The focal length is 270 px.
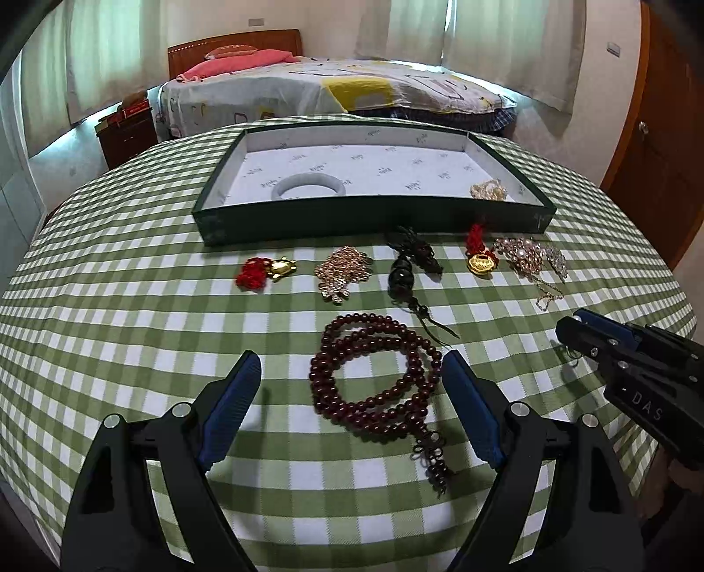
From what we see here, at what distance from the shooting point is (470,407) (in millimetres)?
82

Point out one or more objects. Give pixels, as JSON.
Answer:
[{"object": "bead bracelet", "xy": [374, 378]}]

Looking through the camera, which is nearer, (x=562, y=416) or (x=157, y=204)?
(x=562, y=416)

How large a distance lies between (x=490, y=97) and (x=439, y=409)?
5.210 feet

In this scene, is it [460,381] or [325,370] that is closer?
[460,381]

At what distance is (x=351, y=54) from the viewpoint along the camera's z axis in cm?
171.4

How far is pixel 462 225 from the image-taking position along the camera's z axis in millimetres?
216

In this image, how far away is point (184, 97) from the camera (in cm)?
101.4

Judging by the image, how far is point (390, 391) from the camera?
0.123 m

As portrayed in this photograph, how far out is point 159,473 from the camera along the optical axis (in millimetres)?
86

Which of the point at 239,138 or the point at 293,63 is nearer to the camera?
the point at 239,138

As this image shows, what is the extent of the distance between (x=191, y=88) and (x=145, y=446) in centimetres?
161.1

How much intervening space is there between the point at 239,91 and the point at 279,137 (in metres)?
0.613

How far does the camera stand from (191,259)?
18.7 cm

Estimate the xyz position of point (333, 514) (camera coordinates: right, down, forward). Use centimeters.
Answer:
(-0.8, 10.2, 8.8)

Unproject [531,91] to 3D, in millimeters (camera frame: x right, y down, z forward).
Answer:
(1065, -1145, 1035)

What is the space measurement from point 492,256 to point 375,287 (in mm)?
98

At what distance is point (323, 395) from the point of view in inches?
4.76
